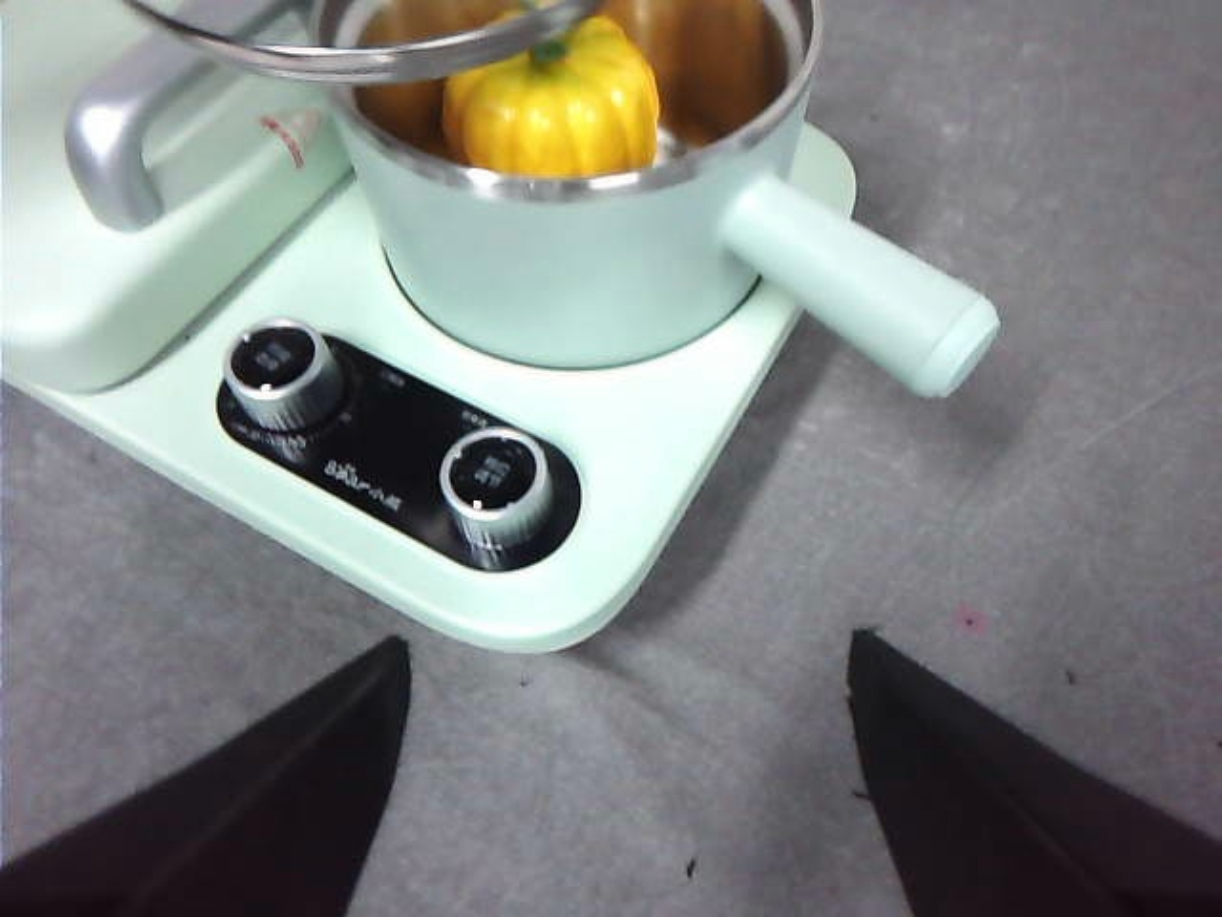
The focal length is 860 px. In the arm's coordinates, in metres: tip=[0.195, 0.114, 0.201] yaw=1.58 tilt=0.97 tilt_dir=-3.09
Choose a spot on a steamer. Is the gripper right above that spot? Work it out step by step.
Steamer: pixel (573, 213)
Spot straight below the gripper: (658, 870)
Gap right in the image ~ -0.019 m
Gap up in the image ~ 0.145 m
Image right, in the arm's axes = (cos(yaw), sin(yaw)) = (cos(1.58), sin(1.58)) = (-0.009, 1.000)
Image up, in the arm's axes = (-sin(yaw), cos(yaw)) = (-1.000, -0.009)
Move = gap right * image right + gap up * image up = -0.019 * (-0.009, 1.000) + 0.145 * (-1.000, -0.009) = (-0.145, -0.020) m
New position = tip + move = (0.195, 0.114) + (-0.145, -0.020) = (0.050, 0.094) m
Distance to move = sqrt((-0.145)**2 + (-0.020)**2) = 0.146 m
Lined up (within 0.02 m)? 0.146 >= 0.02, so no
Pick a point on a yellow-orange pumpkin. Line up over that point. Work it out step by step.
Yellow-orange pumpkin: pixel (552, 100)
Spot straight below the gripper: (658, 870)
Gap right in the image ~ -0.031 m
Gap up in the image ~ 0.227 m
Image right, in the arm's axes = (cos(yaw), sin(yaw)) = (cos(1.58), sin(1.58)) = (-0.009, 1.000)
Image up, in the arm's axes = (-sin(yaw), cos(yaw)) = (-1.000, -0.009)
Move = gap right * image right + gap up * image up = -0.031 * (-0.009, 1.000) + 0.227 * (-1.000, -0.009) = (-0.227, -0.033) m
New position = tip + move = (0.195, 0.114) + (-0.227, -0.033) = (-0.032, 0.081) m
Distance to move = sqrt((-0.227)**2 + (-0.033)**2) = 0.229 m
Lined up before moving (within 0.02 m)? 0.229 >= 0.02, so no
